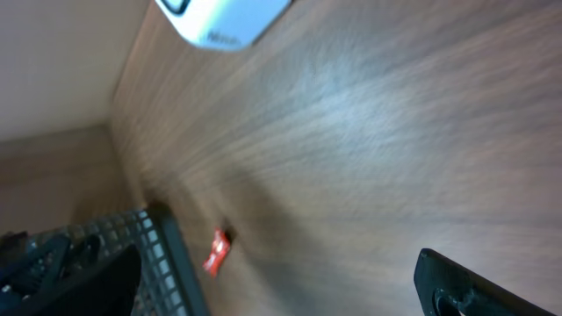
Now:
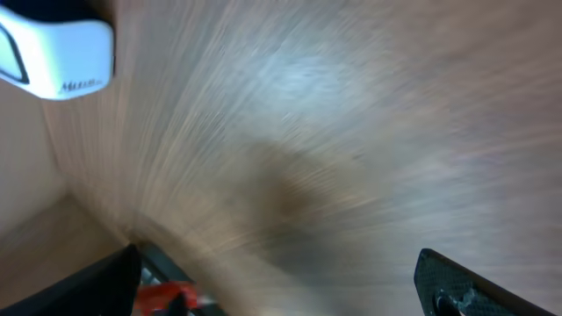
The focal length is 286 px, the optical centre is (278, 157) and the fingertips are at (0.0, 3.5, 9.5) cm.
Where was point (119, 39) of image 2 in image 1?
[290, 13]
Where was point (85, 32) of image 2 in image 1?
out of view
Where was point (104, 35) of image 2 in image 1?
[280, 3]
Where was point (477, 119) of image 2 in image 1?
out of view
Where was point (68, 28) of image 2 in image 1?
out of view
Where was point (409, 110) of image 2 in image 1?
out of view
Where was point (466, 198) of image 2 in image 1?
out of view
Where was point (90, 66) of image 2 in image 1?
[244, 26]
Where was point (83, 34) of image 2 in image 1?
out of view
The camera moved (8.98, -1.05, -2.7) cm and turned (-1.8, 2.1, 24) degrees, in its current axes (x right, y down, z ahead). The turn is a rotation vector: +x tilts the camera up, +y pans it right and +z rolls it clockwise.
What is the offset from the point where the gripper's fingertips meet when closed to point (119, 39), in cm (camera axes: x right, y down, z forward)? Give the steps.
In image 1: (290, 13)
Lens distortion: small
Corrected for the turn = (290, 13) rotated by (1.8, -2.1, -24) degrees = (217, 11)
Disparity in x = 217 - 119 = 98 px
Pixels from centre = 217 - 278 = -61 px
Depth = (focal length · move right - pixels from centre · move ahead) / disparity = (286 · 8.98 - (-61) · (-2.7)) / 98 = (2568.28 - 164.7) / 98 = 2403.58 / 98 = 24.5 cm
Right of the camera = (x - centre x) · depth / focal length = (119 - 278) · 24.5 / 286 = -13.6 cm
Down from the camera = (y - centre y) · depth / focal length = (39 - 157) · 24.5 / 286 = -10.1 cm
From the fingertips = (right, down, depth) - fingertips = (-13.6, -10.1, 24.5) - (0.0, 3.5, 9.5) = (-13.6, -13.6, 15.0) cm
Between the fingers? no
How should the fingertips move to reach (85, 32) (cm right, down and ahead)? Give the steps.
In image 1: out of view, so can't triangulate
Depth by eye ≈ 21.7 cm
Right of the camera ≈ -14.8 cm
Down from the camera ≈ -9.6 cm
From the fingertips = (right, down, depth) - fingertips = (-14.8, -9.6, 21.7) - (0.0, 3.5, 9.5) = (-14.8, -13.1, 12.2) cm
Between the fingers? no
